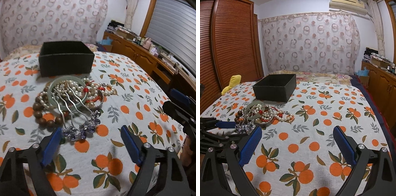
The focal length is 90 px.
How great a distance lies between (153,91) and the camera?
0.280 meters

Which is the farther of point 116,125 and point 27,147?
point 116,125

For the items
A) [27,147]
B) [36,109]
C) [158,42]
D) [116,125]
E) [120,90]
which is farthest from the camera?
[158,42]

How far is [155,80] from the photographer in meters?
1.384

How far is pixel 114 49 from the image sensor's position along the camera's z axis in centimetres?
174.9

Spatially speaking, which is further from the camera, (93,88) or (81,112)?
(93,88)

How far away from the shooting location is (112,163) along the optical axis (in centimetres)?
10.9

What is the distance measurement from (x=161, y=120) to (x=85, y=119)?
0.195 m

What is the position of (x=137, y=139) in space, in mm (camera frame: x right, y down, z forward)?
(41, 41, 82)

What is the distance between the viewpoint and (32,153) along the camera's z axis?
0.167 feet

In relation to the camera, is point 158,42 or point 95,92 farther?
point 158,42

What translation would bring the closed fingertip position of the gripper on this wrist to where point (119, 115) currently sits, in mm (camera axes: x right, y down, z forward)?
(51, -7, 45)

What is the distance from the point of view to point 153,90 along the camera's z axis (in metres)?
0.287

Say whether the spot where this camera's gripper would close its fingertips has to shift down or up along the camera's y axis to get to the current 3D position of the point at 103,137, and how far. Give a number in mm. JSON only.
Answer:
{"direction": "down", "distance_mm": 20}

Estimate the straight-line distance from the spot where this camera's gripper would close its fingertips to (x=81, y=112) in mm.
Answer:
33

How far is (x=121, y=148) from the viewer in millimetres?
129

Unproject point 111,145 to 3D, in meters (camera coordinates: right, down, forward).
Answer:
(0.022, 0.073, 0.130)

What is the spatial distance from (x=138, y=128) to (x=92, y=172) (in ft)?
0.385

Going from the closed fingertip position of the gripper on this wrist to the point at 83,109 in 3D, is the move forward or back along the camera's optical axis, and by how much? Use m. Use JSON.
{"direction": "forward", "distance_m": 0.032}

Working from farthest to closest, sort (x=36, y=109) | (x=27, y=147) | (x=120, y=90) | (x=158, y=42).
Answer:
1. (x=158, y=42)
2. (x=120, y=90)
3. (x=36, y=109)
4. (x=27, y=147)

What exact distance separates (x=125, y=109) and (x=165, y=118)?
5.50 inches

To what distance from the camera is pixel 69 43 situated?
25.8cm

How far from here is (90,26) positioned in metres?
1.626

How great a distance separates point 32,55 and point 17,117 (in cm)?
26.2

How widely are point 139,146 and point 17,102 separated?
204mm

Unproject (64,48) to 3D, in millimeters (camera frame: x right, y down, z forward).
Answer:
(-105, -167, 261)

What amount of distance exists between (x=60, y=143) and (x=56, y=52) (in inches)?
10.75
